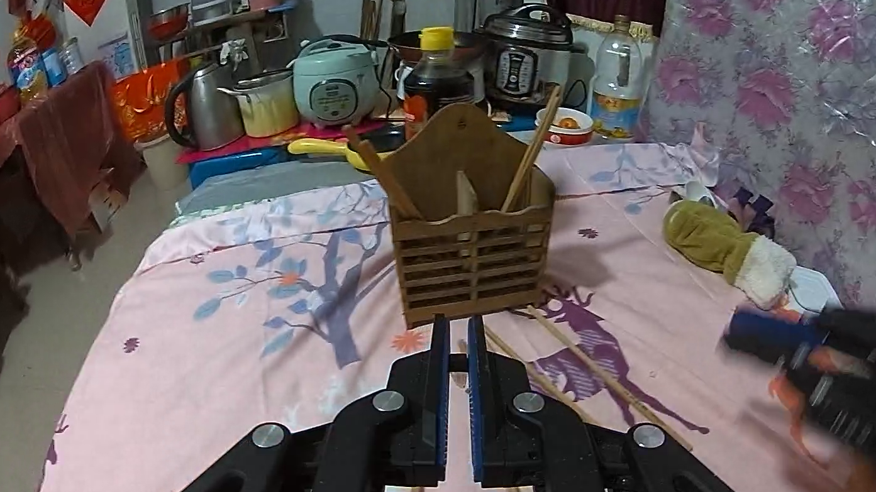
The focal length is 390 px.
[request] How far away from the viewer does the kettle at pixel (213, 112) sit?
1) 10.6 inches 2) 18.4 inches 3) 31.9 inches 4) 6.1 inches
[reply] 3) 31.9 inches
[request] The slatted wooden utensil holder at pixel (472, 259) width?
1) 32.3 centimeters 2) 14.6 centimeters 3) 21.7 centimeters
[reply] 2) 14.6 centimeters
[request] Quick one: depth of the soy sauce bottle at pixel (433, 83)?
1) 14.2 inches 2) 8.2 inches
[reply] 1) 14.2 inches
